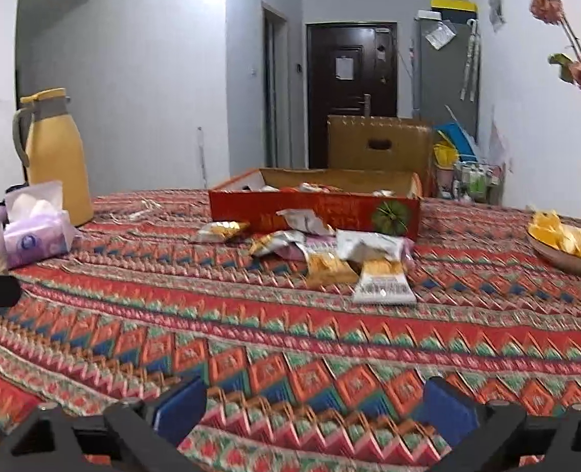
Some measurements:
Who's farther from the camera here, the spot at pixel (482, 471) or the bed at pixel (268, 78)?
I don't see a bed.
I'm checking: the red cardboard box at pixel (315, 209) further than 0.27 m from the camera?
yes
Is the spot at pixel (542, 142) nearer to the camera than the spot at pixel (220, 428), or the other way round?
the spot at pixel (220, 428)
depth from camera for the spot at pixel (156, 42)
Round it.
2.9 m
